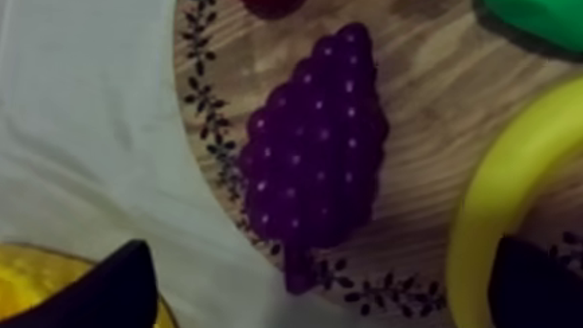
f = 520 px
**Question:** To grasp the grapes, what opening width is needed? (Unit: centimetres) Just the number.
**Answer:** 6.8

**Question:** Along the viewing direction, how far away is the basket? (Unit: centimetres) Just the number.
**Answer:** 42.1

